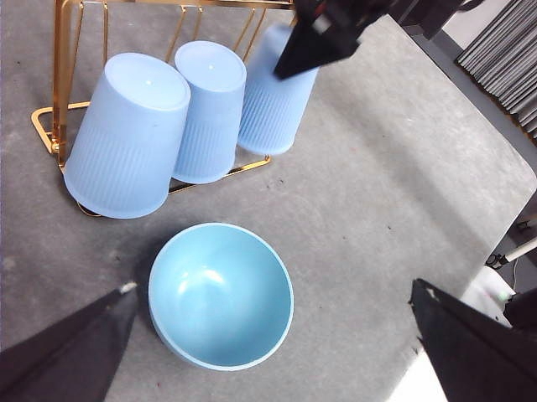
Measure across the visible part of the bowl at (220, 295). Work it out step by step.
True size ~ 12.0 cm
Opposite edges: (148, 297), (293, 297)
Apparent size = 293 - 148 = 145 px
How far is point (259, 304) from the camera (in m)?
0.34
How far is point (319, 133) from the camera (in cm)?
56.4
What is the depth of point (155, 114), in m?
0.25
